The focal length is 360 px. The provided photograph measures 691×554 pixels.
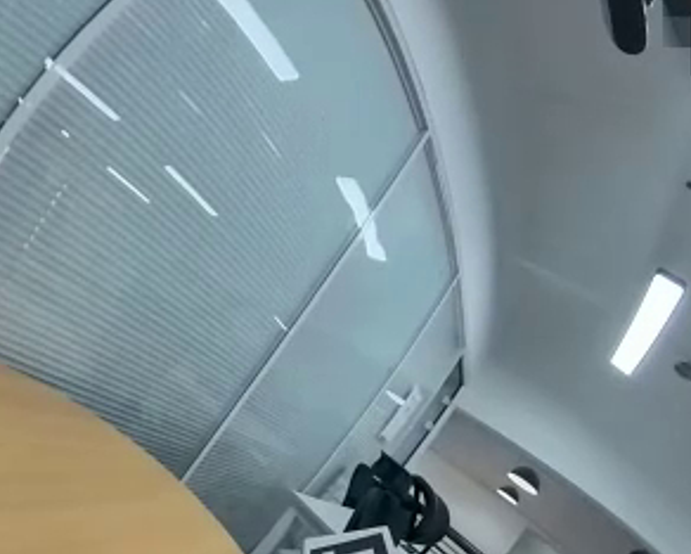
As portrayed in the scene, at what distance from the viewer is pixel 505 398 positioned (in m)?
3.894

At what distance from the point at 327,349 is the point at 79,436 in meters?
1.214

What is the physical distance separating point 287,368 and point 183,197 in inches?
32.51

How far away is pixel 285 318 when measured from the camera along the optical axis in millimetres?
1362

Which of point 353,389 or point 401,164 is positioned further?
point 353,389

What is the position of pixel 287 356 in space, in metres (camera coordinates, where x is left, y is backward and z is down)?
(0.222, -1.430, 0.312)

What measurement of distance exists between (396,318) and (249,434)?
41.85 inches

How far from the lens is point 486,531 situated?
3720 millimetres

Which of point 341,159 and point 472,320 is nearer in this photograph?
point 341,159

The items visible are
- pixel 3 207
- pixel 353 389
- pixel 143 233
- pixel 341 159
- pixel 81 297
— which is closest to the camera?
pixel 3 207

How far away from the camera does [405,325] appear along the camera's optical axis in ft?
7.304

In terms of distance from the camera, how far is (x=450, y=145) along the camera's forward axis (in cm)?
197.1

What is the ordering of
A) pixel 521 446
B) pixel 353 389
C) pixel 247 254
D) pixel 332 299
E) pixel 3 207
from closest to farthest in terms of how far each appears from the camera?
pixel 3 207, pixel 247 254, pixel 332 299, pixel 353 389, pixel 521 446

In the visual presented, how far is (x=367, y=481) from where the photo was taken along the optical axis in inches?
88.62

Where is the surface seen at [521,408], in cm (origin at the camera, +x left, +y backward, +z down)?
(-194.9, -380.6, 124.3)

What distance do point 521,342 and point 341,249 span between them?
3550 mm

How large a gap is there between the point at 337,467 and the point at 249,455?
1.010m

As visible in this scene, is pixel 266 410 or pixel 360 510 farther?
pixel 266 410

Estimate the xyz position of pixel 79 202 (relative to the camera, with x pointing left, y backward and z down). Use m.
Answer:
(0.571, -0.692, -0.215)

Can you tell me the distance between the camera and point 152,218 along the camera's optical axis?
2.801 feet

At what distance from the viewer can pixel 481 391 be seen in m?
4.004

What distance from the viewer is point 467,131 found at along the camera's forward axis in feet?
6.944

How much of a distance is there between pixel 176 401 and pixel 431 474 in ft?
13.231
